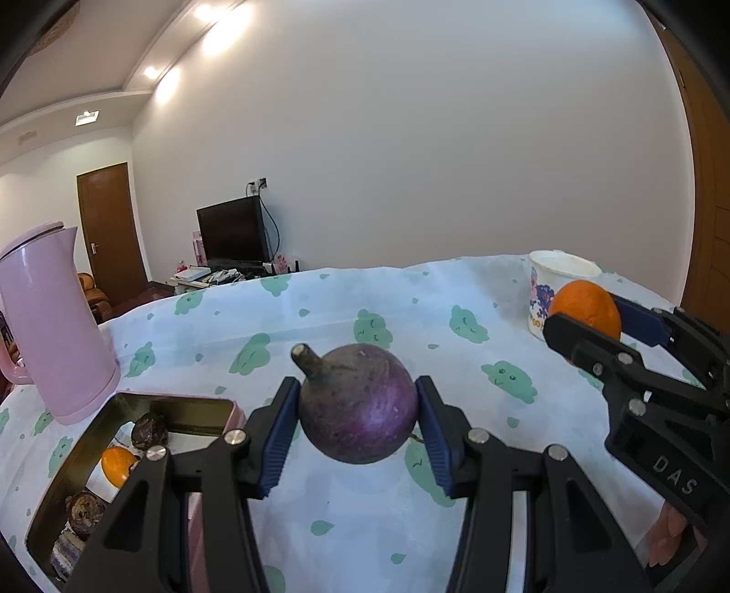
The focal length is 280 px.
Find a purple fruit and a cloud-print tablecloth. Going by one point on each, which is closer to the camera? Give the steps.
Purple fruit: at (359, 404), depth ≈ 9.0 cm
Cloud-print tablecloth: at (347, 292), depth ≈ 35.7 cm
Depths: 9.0 < 35.7
Closer: purple fruit
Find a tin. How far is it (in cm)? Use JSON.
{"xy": [137, 402], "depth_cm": 18.5}
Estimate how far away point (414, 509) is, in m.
0.138
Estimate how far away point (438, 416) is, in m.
0.087
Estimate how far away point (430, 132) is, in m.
1.034
